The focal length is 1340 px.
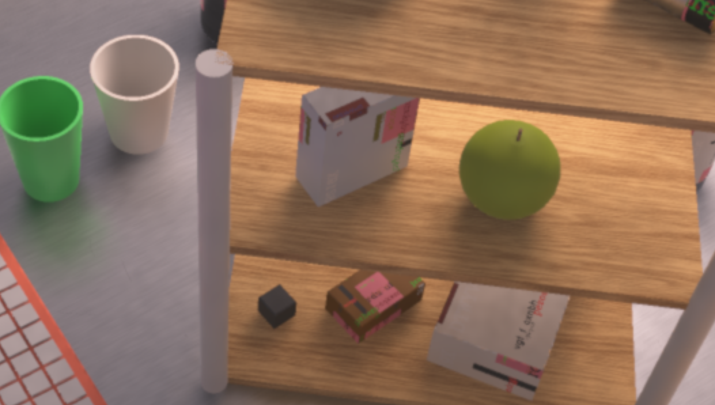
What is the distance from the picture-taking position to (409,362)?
1.025m

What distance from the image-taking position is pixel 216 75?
2.372 feet

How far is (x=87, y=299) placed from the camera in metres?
1.043

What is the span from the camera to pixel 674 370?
0.918 m

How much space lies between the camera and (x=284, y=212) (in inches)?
34.86

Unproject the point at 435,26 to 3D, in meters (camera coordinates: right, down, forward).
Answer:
(0.044, -0.099, 0.759)

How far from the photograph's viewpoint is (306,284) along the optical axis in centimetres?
105.9

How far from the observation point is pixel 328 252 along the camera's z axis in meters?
0.870

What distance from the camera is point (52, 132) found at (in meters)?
1.098

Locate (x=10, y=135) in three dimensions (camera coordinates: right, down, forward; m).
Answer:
(-0.267, -0.052, 1.021)

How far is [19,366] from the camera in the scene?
984mm

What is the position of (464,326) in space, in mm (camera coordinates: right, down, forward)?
(78, 91, 995)
